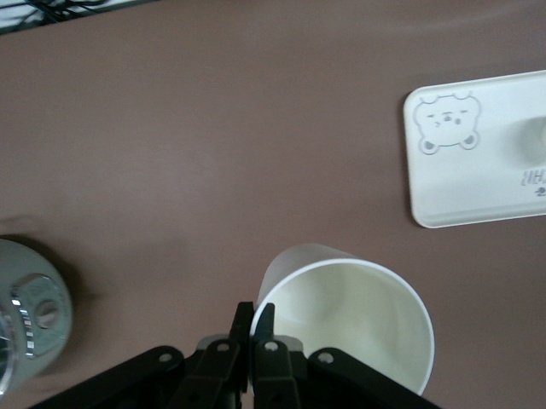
ok so the point at (94, 291) and the point at (411, 381), which one is further away from the camera in this shot
Answer in a sentence. That would be the point at (94, 291).
Less than 5 cm from the camera: is that where the point at (212, 368) is? no
what is distance of the point at (420, 225) to the camera
Tell me briefly. Maybe 53.9 cm.
Estimate, in the real 3D scene, the distance from the point at (205, 186) to the point at (212, 368). Tell me briefly. About 45.7 cm.
Camera-to-point at (205, 186) range? Answer in a sentence. The point at (205, 186) sits about 54.5 cm away.
How far from the camera would you say the point at (46, 18) is? Tell me briefly. 52.8 cm or so.
Please tell me the depth of the point at (73, 68) as seen from the camera. Tell me briefly. 53.0 cm.
distance from the point at (411, 381) to the point at (420, 225)? Tell me briefly. Around 43.8 cm, point to point.
